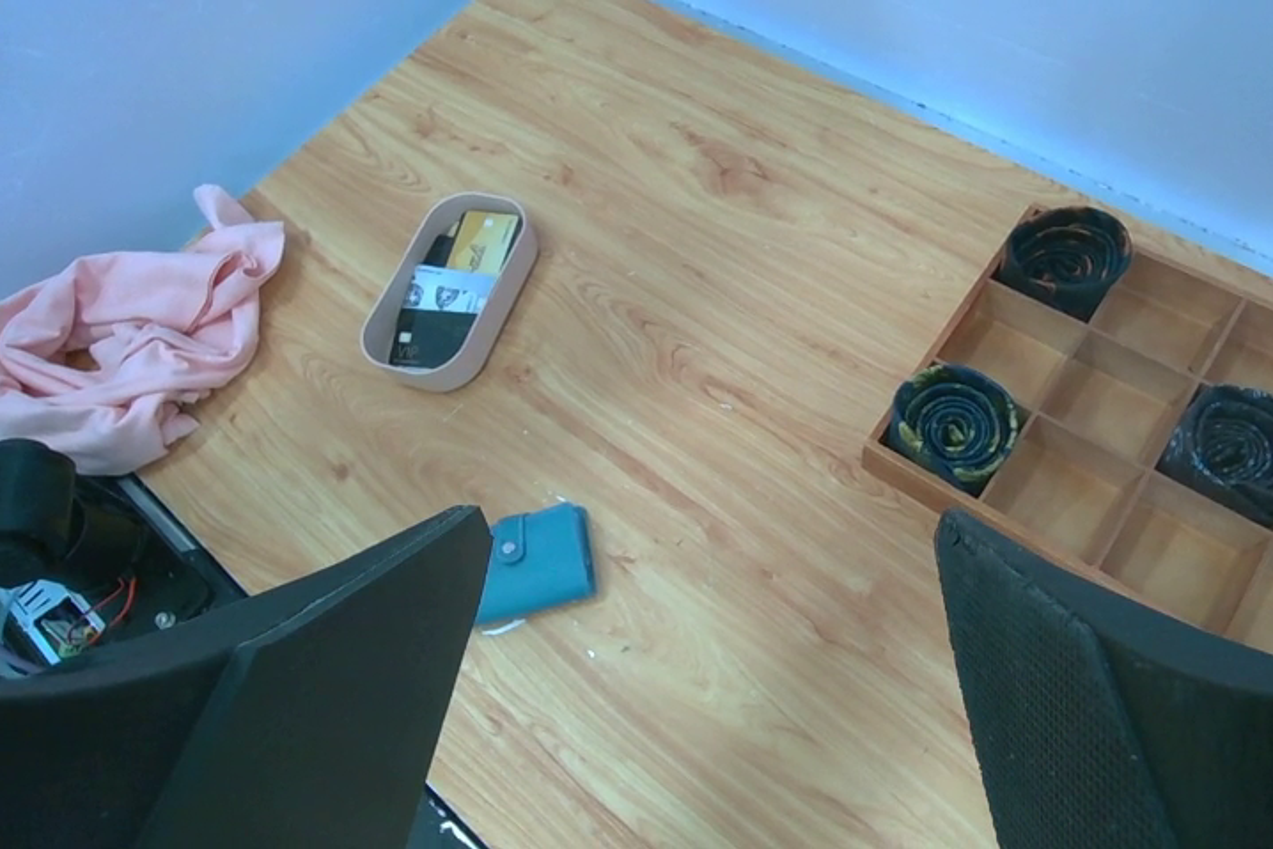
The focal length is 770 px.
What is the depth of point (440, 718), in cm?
12.8
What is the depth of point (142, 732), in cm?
6.4
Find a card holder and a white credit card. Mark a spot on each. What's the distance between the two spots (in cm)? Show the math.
Card holder: pixel (539, 576), depth ≈ 55.8 cm
White credit card: pixel (445, 291), depth ≈ 68.5 cm
Offset across the image ≈ 25.9 cm
Depth offset = 68.5 - 55.8 = 12.7 cm
Total distance = sqrt(offset across the image^2 + depth offset^2) = sqrt(25.9^2 + 12.7^2) = 28.8 cm
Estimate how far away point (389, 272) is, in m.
0.73
